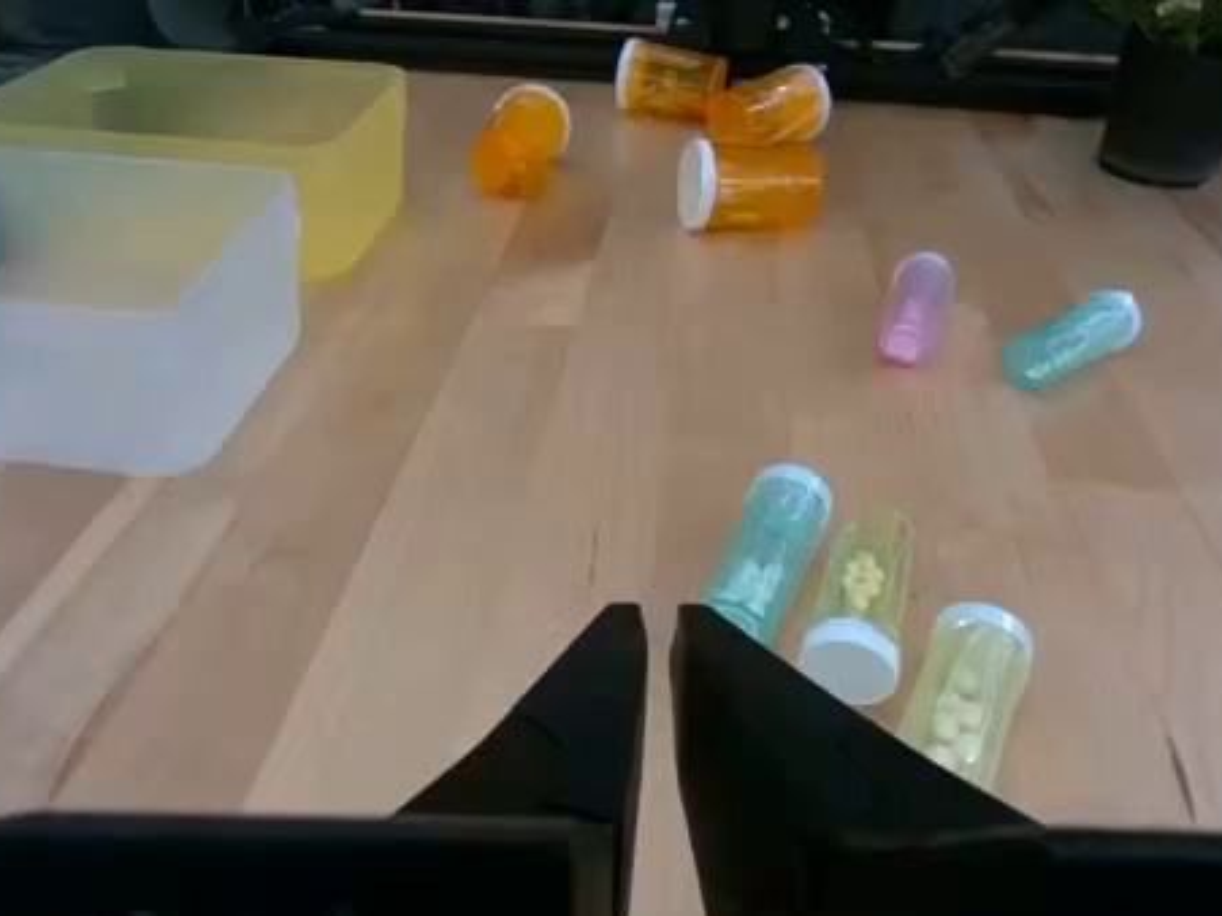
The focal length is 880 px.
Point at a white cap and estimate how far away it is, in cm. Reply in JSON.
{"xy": [849, 659], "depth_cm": 24.1}
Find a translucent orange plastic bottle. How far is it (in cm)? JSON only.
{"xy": [524, 139], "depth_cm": 51.5}
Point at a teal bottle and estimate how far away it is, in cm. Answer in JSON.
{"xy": [1096, 329], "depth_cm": 37.4}
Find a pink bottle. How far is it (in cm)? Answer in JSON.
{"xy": [922, 294], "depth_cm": 39.3}
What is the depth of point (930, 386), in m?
0.380
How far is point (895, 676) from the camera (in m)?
0.239
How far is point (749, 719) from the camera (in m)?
0.073
